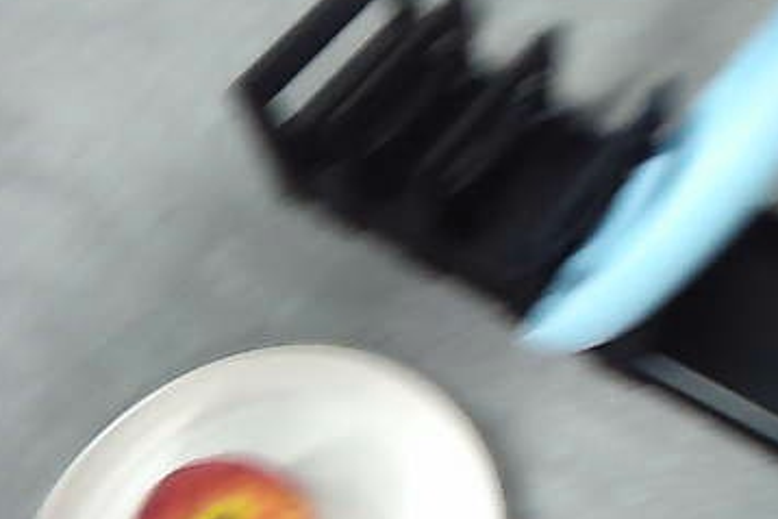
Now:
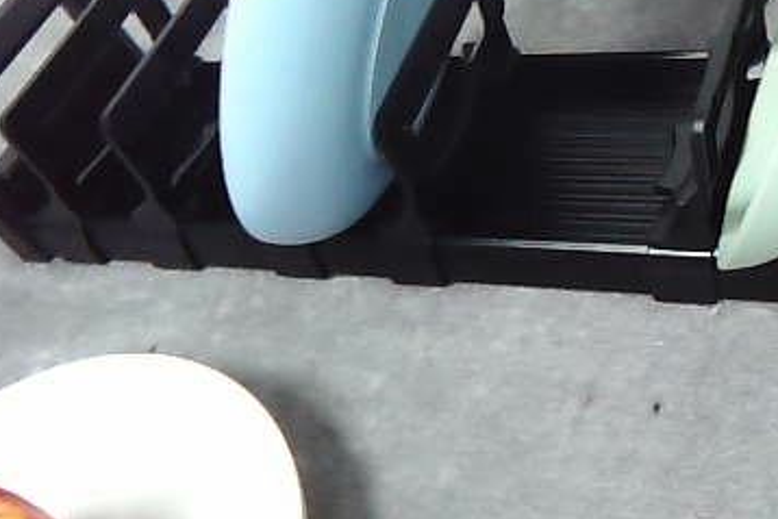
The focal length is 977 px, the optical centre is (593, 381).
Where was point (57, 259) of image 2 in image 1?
[320, 204]
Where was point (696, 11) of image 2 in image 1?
out of view
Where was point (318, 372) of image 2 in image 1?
[516, 422]
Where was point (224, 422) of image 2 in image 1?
[444, 448]
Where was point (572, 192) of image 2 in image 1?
[762, 348]
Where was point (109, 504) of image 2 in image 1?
[334, 472]
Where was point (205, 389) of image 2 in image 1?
[433, 412]
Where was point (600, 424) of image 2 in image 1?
out of view
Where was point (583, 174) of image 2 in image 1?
[775, 335]
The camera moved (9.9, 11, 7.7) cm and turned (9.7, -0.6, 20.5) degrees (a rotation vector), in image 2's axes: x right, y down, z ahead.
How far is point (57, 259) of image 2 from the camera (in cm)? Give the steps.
Same point in image 1: (320, 204)
Lens distortion: small
Corrected for the turn = (320, 204) rotated by (-9.7, 0.6, -20.5) degrees = (318, 471)
Shift in x = 318 - 57 = 261 px
Pixels from centre = 318 - 593 = -275 px
Depth = (focal length * move right - pixels from centre * move ahead) / shift = (977 * 9.9 - (-275) * 7.7) / 261 = (9672.3 - (-2117.5)) / 261 = 11789.8 / 261 = 45.2 cm
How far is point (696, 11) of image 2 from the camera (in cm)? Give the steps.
Same point in image 1: out of view, so can't triangulate
Depth by eye ~ 44.5 cm
